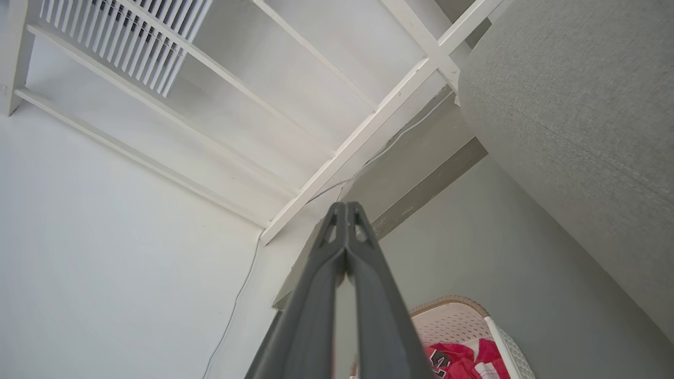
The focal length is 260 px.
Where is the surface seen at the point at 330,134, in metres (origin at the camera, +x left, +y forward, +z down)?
(0.025, 1.048, -0.220)

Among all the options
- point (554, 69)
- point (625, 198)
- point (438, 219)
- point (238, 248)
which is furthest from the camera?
point (238, 248)

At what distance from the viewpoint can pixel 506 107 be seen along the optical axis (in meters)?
0.284

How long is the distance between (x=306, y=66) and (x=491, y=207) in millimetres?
735

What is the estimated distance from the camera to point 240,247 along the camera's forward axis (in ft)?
3.174

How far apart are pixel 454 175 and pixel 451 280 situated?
0.283m

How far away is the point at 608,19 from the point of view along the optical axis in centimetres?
19.6

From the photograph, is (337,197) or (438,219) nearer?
(438,219)

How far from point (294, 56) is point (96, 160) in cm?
71.6

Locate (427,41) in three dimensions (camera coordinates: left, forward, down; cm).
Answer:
(-23.0, 64.5, -37.3)

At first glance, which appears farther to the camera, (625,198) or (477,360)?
(477,360)

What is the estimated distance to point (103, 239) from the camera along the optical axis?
76.8 centimetres

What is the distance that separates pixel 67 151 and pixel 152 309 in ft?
1.826

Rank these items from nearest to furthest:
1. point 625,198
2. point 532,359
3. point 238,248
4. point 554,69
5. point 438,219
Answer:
point 625,198, point 554,69, point 532,359, point 438,219, point 238,248

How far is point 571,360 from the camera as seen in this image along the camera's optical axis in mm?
346

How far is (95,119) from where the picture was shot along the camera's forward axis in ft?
2.530

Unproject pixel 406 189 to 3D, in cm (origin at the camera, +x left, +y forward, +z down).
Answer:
(-20.1, 74.1, 0.4)

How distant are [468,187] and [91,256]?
110.8 centimetres

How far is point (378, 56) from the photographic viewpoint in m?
0.895

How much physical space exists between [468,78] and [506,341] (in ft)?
1.197

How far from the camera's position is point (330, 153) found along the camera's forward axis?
31.86 inches

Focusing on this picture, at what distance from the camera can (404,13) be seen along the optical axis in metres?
0.614

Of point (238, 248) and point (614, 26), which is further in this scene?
point (238, 248)
